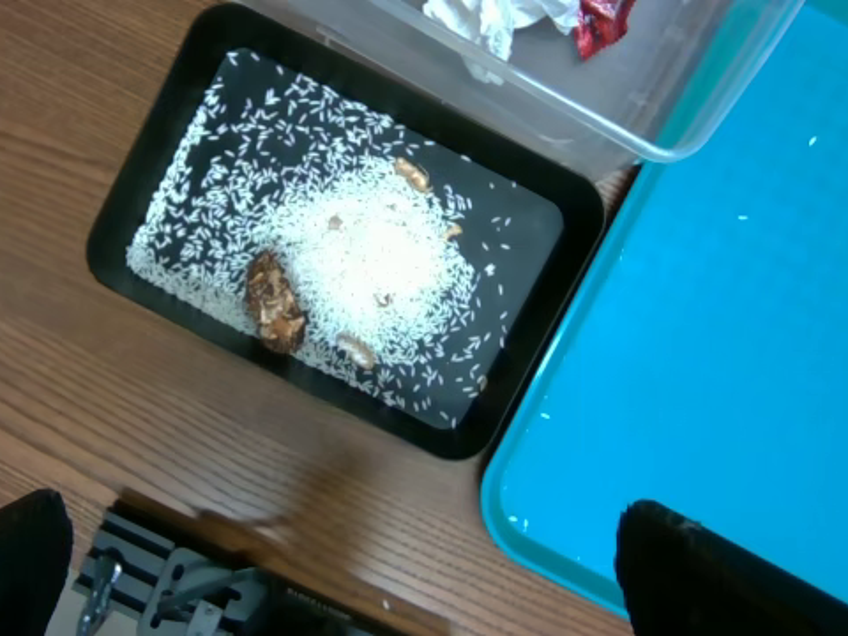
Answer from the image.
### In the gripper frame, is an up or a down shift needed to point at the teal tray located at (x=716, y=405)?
down

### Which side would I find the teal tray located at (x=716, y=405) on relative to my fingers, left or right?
right

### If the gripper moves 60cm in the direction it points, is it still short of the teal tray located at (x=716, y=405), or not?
no

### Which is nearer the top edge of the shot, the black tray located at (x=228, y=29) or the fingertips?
the black tray located at (x=228, y=29)

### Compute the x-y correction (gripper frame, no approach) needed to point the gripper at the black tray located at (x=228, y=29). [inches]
2.9in to the left, 3.1in up

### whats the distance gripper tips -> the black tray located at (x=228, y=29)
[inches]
13.5in

